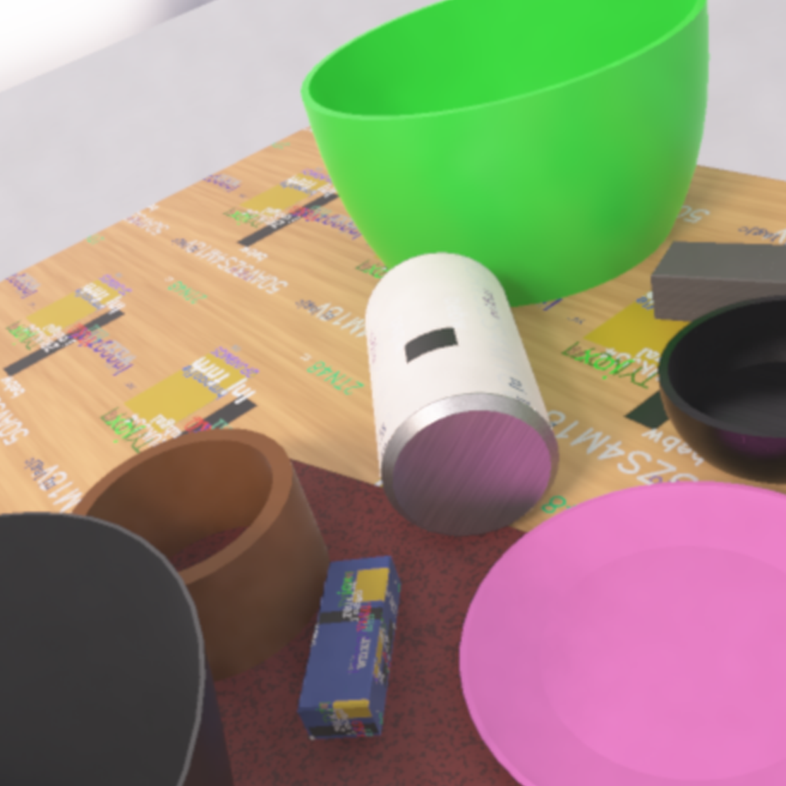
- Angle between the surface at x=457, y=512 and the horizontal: 90 degrees
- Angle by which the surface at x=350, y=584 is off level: 0 degrees
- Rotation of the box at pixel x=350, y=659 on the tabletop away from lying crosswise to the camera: 84 degrees
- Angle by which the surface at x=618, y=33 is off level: 85 degrees
